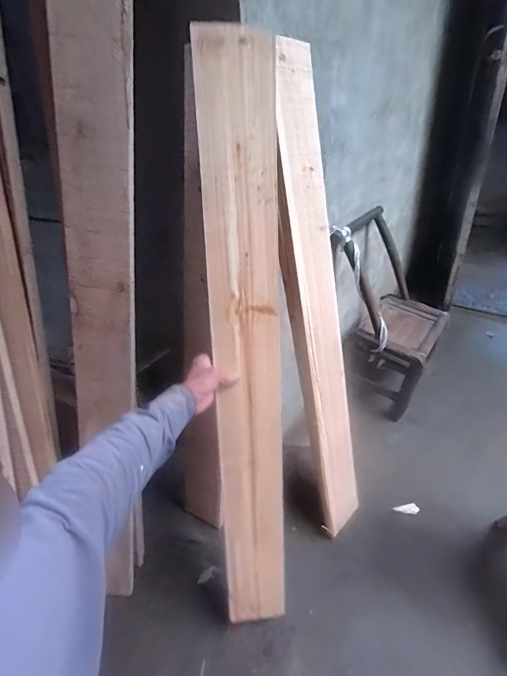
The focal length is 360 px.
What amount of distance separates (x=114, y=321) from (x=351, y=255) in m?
0.776

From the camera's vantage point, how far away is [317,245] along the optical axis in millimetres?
751

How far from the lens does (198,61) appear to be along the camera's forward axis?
0.514 metres

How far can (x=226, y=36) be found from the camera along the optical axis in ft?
1.647

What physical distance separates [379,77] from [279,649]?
1.635 metres

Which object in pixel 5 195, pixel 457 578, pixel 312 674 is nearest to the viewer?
pixel 5 195

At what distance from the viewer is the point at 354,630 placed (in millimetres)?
816

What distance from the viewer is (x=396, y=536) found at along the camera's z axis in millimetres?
956

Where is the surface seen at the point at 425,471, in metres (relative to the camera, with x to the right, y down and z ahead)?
(0.568, 0.441, 1.176)

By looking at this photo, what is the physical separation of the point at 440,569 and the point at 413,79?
5.524 ft

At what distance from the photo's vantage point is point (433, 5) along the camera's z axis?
138.5 centimetres

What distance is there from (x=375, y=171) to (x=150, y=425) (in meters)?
1.241

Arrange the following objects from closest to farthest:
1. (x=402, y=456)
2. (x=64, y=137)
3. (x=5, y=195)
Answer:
(x=64, y=137) → (x=5, y=195) → (x=402, y=456)

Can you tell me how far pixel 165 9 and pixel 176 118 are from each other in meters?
0.152

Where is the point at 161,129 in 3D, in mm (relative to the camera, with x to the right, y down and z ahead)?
(-167, -376, 642)

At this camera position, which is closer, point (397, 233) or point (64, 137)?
point (64, 137)

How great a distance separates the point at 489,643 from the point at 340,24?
4.879 ft

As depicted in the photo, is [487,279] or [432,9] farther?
[487,279]

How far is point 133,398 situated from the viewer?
719mm

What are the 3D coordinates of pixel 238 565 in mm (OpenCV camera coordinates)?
(-32, 495, 772)

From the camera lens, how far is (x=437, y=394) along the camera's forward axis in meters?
1.456

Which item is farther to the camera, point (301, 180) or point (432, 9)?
point (432, 9)

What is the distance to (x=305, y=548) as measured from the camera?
94.2 cm
